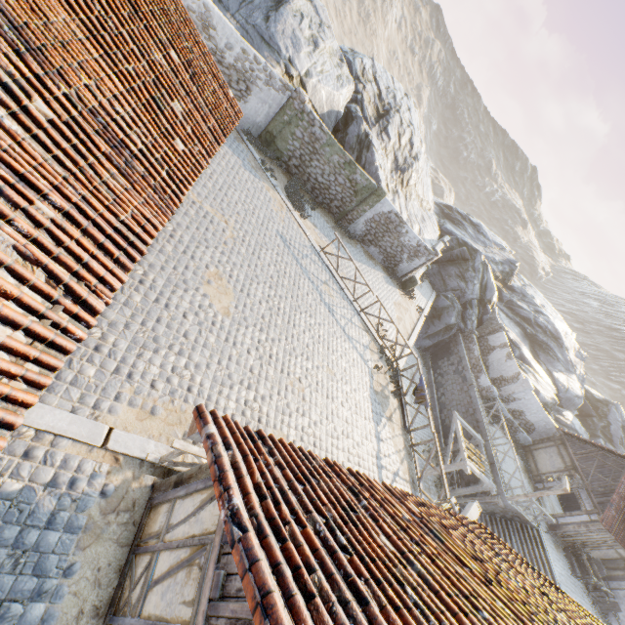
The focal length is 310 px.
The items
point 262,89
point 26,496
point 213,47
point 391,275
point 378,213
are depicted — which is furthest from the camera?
point 391,275

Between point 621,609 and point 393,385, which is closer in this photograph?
point 393,385

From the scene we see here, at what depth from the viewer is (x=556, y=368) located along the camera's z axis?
3291 centimetres

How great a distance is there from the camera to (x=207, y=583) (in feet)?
9.69

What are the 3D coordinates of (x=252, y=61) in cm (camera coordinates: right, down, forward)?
(-258, -1079, 1341)

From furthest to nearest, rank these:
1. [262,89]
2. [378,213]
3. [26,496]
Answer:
[378,213] → [262,89] → [26,496]

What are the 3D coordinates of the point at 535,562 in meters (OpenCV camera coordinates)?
(12.37, 13.89, 17.33)

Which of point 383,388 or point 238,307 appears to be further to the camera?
point 383,388

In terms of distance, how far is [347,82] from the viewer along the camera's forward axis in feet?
59.5

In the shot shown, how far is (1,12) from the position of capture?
3.33 meters

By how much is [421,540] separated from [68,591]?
16.1 feet

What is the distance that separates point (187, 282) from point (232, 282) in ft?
5.24

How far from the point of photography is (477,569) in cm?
421

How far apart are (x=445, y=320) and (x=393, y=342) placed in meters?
14.7

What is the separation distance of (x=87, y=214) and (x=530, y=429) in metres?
29.3

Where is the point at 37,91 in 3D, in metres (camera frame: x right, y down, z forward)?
(-3.04, -2.45, 3.46)

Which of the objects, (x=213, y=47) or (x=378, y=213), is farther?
(x=378, y=213)

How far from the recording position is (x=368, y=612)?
2135 mm

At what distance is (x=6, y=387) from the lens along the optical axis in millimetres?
2516

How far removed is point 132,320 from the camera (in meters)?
6.87

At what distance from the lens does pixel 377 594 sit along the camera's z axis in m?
2.36

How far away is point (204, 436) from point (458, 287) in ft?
93.7

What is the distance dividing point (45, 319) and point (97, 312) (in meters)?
0.47
